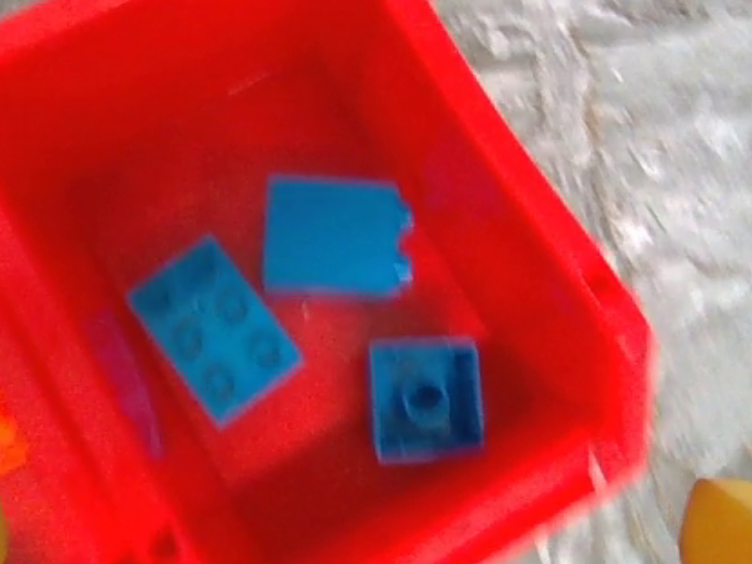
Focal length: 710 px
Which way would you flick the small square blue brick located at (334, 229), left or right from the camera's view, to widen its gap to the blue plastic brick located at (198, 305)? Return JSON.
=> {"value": "right"}
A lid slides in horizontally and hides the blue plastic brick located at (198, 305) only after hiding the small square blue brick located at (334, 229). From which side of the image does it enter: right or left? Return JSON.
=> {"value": "right"}
